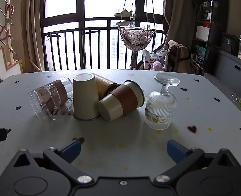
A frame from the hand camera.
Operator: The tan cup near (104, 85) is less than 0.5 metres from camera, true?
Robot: yes
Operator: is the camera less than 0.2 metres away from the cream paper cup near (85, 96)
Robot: no
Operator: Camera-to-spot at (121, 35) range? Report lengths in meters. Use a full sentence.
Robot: From where the picture was taken, the spot at (121, 35) is about 1.28 metres away.
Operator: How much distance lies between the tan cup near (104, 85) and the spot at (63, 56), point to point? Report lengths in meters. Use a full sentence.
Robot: The 3D distance between the tan cup near (104, 85) and the spot at (63, 56) comes to 1.95 metres.
